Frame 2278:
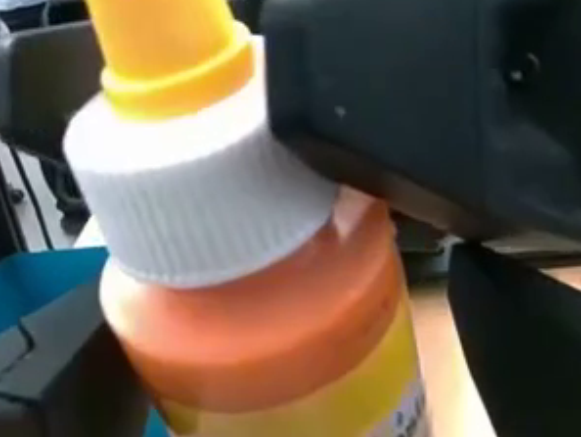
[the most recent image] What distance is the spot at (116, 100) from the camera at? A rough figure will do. 6 cm
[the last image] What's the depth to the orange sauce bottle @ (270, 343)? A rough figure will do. 7 cm
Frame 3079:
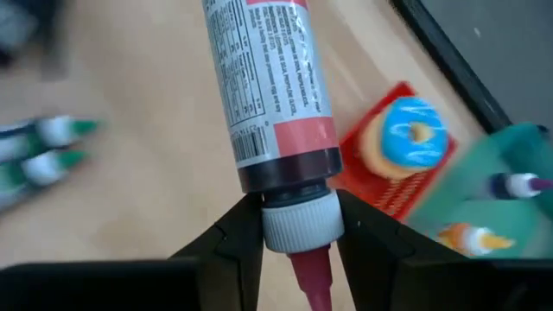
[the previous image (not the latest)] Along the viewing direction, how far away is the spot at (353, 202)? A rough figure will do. 7 cm
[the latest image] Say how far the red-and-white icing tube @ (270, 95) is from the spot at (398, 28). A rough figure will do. 45 cm
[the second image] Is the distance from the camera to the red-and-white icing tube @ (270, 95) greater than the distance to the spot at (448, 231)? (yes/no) no
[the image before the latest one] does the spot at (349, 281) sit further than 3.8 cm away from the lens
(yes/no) yes
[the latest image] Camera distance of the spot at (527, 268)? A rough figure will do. 3 cm
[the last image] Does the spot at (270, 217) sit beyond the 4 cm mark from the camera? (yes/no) yes
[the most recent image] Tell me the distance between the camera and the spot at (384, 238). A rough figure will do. 7 cm
